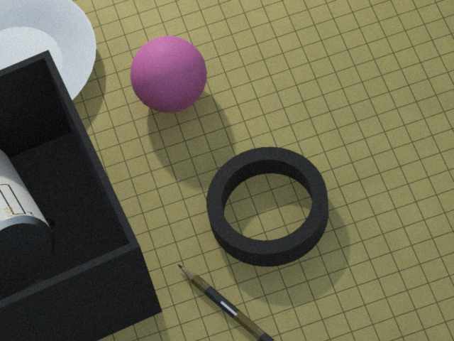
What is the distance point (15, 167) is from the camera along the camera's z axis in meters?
1.296

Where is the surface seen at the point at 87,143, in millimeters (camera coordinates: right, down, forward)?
(-109, -21, 1163)

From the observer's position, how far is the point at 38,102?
125.3 cm

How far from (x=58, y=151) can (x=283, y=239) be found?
8.85 inches

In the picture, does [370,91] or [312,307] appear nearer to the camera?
[312,307]

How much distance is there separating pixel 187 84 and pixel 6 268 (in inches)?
8.88

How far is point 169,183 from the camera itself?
127.6 centimetres

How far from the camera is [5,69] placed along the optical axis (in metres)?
1.205

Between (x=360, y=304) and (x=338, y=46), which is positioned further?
(x=338, y=46)

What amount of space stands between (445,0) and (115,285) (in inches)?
16.50

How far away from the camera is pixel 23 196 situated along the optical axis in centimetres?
119.0

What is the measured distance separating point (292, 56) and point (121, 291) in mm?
294

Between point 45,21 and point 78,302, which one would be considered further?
point 45,21

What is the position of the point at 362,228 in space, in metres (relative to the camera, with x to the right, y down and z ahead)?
(0.113, 0.048, 1.236)

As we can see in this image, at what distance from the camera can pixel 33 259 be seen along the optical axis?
3.872 feet

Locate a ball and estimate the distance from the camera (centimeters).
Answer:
(168, 74), 125.8 centimeters

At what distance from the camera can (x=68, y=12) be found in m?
1.355

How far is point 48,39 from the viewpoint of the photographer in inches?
53.50
